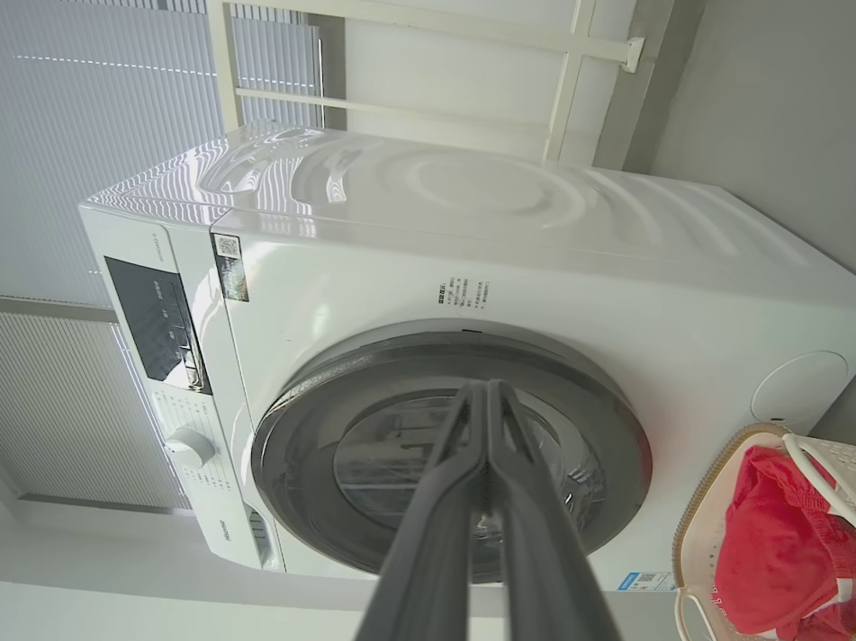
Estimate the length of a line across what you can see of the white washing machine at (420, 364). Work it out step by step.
True size: about 77.7 cm
Edge pixels: (122, 328), (822, 414)
Apparent size = sqrt((822 - 122)^2 + (414 - 328)^2) = 705 px
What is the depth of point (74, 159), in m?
1.26
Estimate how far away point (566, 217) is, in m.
0.50
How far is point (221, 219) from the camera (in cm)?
39.4
